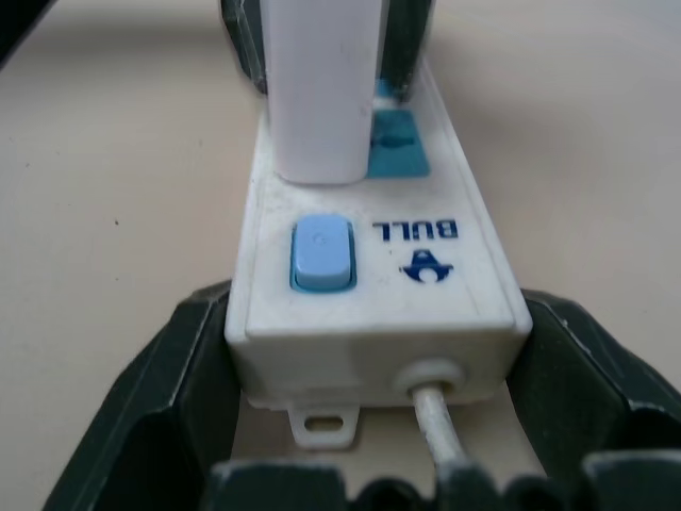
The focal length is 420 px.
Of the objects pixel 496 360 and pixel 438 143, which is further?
pixel 438 143

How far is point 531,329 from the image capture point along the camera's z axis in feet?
0.249

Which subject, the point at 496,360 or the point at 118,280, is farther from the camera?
the point at 118,280

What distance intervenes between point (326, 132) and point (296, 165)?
1.1 centimetres

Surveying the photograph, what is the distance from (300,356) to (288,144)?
49 millimetres

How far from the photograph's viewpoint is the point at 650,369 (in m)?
0.063

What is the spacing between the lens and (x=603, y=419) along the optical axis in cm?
6.1

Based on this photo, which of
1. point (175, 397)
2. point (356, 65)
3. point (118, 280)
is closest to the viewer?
point (175, 397)

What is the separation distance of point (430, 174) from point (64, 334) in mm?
103

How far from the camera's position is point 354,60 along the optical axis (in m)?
0.084

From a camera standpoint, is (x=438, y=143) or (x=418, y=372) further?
(x=438, y=143)

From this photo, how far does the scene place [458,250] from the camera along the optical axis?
0.087 metres

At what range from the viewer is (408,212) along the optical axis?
0.316ft

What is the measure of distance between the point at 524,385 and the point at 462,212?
0.128ft

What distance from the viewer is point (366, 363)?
0.079 m

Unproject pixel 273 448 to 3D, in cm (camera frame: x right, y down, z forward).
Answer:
(-1.4, 4.4, 9.5)

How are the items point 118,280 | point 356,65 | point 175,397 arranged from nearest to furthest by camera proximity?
point 175,397
point 356,65
point 118,280

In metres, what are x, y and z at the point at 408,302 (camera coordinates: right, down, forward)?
(0.014, 0.009, 0.078)

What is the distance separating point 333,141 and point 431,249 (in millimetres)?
33

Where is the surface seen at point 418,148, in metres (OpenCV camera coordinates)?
(0.023, -0.029, 0.113)

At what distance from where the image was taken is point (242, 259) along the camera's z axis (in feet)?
0.284

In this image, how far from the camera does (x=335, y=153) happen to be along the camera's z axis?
0.098 meters
